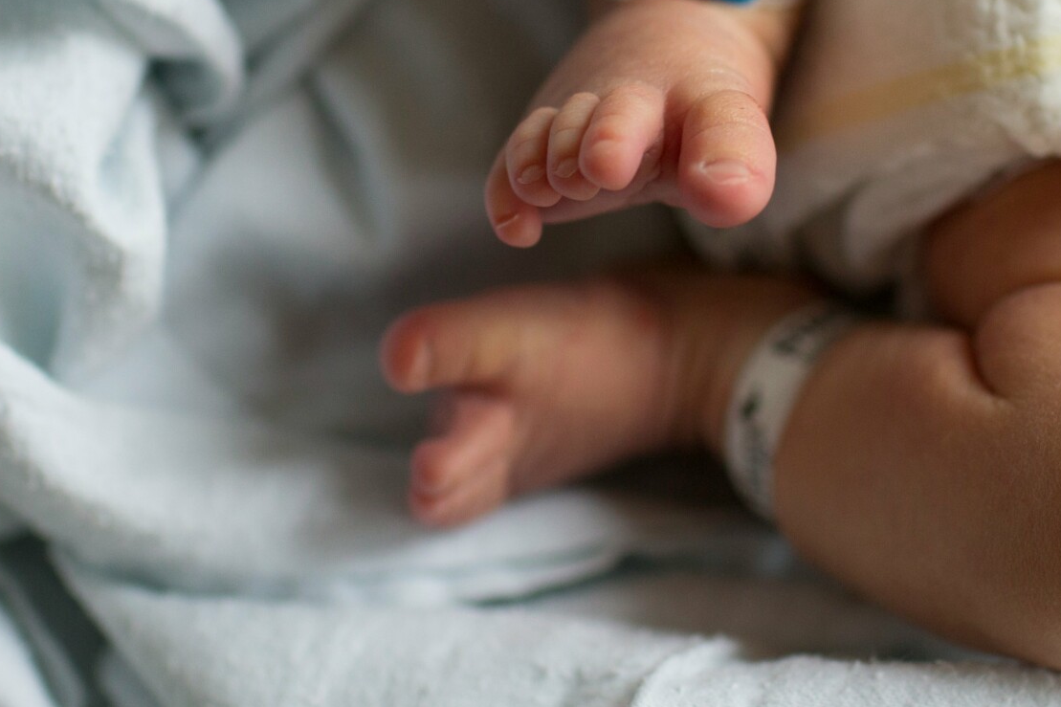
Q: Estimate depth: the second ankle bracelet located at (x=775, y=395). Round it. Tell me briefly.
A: 32 centimeters, roughly.
